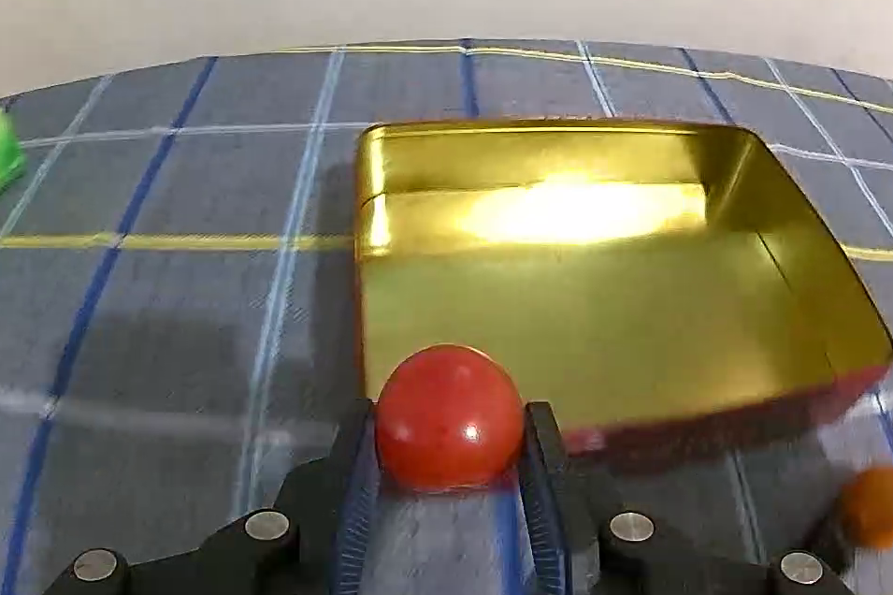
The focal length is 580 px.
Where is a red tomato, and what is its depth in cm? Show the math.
Position in the image: (449, 416)
Edge pixels: (374, 419), (524, 419)
Size in pixels = 524 - 374 = 150 px
Actual size: about 2.9 cm
Depth = focal length * actual size / size in pixels = 580 * 2.9 / 150 = 11.2 cm
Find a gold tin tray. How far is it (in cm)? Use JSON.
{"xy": [594, 309], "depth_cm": 27.4}
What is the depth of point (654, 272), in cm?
29.2
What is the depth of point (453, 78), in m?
0.419
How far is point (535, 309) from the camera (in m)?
0.273
